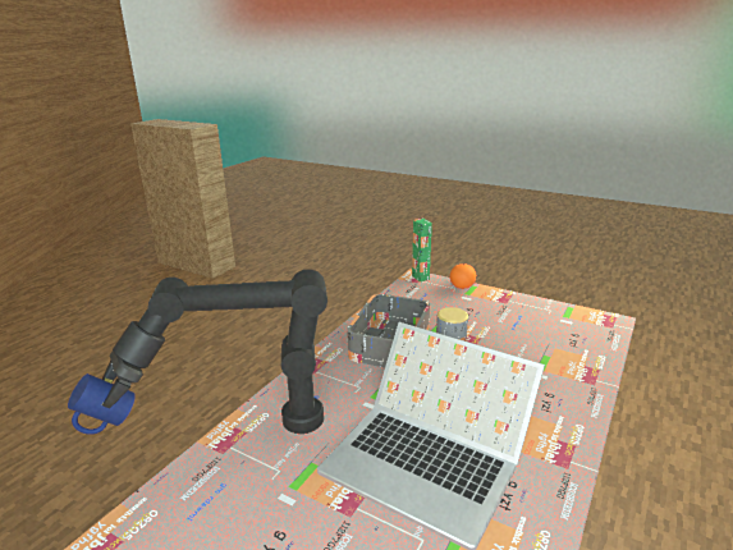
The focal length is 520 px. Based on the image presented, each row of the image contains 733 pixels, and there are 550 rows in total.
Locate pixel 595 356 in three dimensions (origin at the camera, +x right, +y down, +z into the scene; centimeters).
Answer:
(55.9, 19.9, 128.2)

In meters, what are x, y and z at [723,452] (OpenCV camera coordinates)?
(1.436, 0.714, 2.116)

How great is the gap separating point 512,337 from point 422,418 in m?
0.438

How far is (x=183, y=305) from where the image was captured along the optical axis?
98.4 cm

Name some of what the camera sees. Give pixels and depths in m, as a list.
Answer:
- mug [94, 400]: 0.950 m
- bin [383, 325]: 1.422 m
- laptop [440, 434]: 1.021 m
- box [421, 250]: 1.628 m

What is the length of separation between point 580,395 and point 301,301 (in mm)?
658

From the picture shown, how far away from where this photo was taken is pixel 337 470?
36.96 inches

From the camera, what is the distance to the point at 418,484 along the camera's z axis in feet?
2.978

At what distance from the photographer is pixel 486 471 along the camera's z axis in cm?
93.3

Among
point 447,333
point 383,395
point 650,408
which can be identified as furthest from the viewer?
point 650,408

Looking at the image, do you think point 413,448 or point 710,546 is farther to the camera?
point 710,546

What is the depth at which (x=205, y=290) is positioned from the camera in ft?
3.205

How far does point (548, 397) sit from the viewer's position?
44.89 inches

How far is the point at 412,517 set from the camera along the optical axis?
0.846m

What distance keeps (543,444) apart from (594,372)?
299mm

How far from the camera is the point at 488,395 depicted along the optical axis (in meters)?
0.996

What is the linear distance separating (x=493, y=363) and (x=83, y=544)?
75.8 centimetres

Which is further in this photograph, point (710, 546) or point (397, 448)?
point (710, 546)
